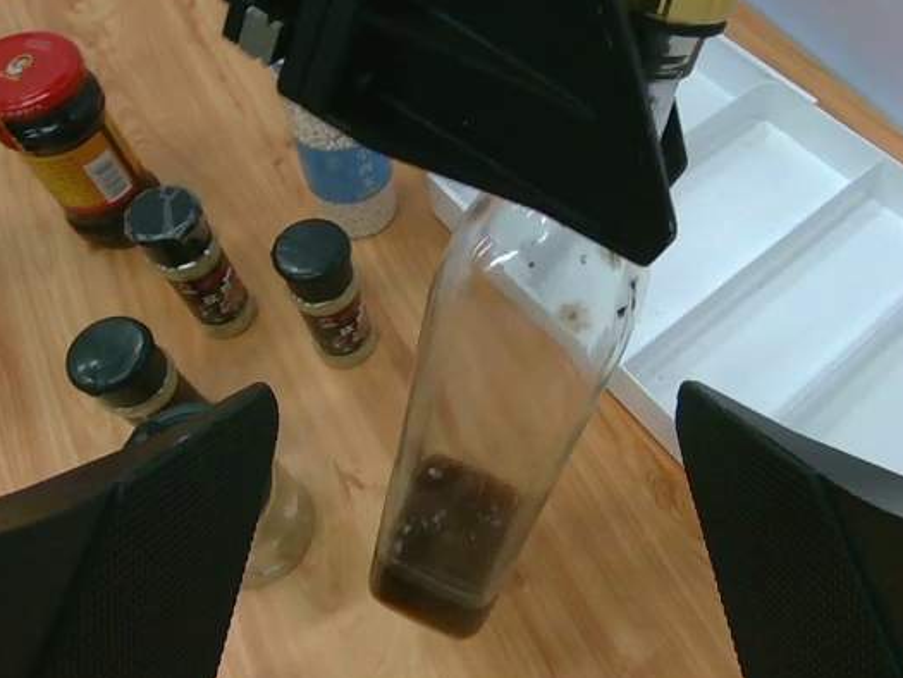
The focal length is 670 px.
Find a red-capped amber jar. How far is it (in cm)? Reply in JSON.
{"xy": [30, 83], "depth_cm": 36.5}
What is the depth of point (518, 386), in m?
0.174
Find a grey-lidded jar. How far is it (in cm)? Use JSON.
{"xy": [312, 252], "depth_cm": 34.4}
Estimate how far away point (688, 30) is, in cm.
12.1
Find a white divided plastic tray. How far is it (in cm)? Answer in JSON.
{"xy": [824, 289], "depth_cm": 44.9}
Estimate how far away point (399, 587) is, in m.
0.263
